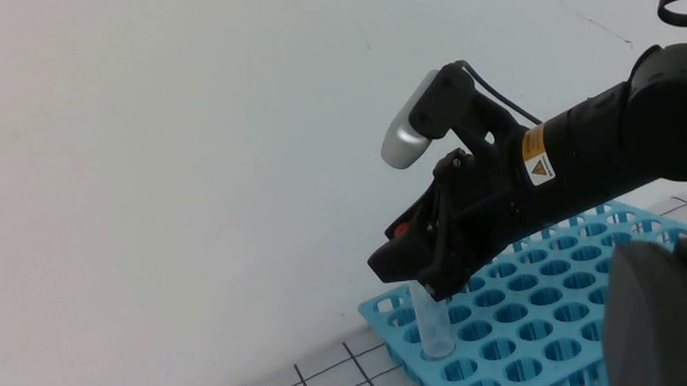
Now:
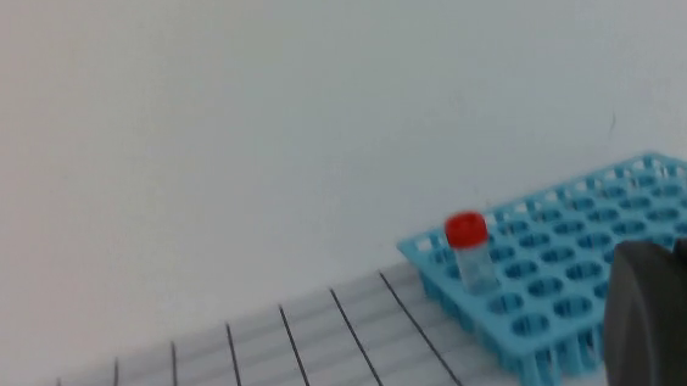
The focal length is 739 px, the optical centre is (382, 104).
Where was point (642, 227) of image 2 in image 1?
[592, 280]
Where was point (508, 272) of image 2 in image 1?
[464, 334]
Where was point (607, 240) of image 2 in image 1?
[558, 296]
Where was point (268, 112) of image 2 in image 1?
[219, 185]
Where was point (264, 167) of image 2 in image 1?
[218, 240]
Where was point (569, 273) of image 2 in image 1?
[522, 333]
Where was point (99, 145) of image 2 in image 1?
[47, 230]
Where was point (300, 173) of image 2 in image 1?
[255, 244]
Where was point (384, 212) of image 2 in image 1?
[342, 277]
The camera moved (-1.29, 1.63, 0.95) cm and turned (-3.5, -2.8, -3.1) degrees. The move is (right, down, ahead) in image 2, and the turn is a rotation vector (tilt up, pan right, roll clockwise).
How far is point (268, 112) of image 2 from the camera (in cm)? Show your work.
Same point in image 1: (219, 185)
Lens distortion: small
Without the rotation = (219, 185) rotated by (3.5, 2.8, 3.1) degrees = (254, 131)
Parallax in y = 131 - 112 = 19 px
Pixels from centre = 131 - 104 = 27 px
Depth = (focal length * move down - pixels from centre * move ahead) / parallax = (739 * 1.63 - 27 * 0.95) / 19 = (1204.57 - 25.65) / 19 = 1178.92 / 19 = 62.0 cm
